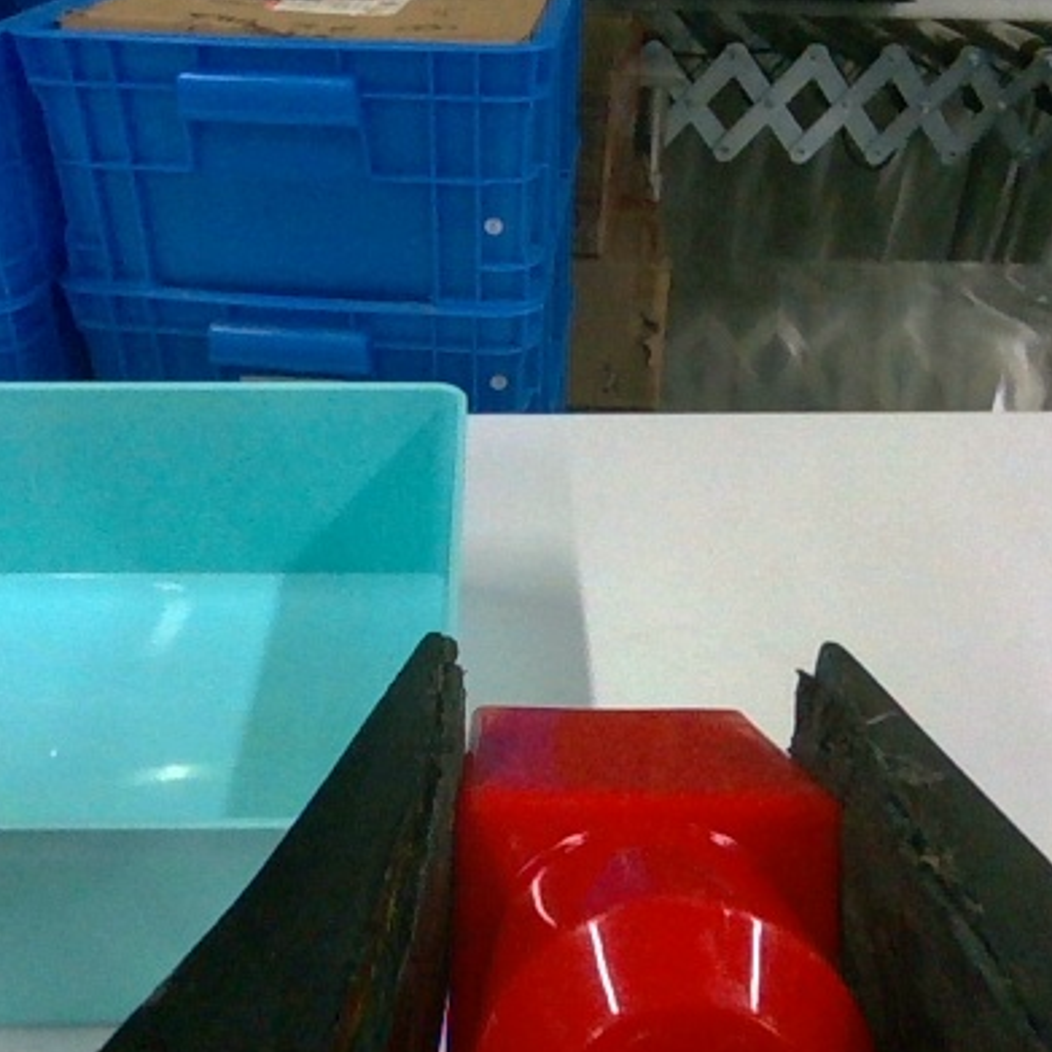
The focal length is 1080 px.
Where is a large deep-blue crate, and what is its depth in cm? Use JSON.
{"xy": [275, 165], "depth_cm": 64.9}
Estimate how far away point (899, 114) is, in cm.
154.4
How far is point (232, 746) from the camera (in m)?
0.429
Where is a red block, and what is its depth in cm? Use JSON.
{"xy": [647, 859], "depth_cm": 8.0}
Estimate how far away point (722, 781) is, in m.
0.088
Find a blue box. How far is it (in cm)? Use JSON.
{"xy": [119, 614], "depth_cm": 49.3}
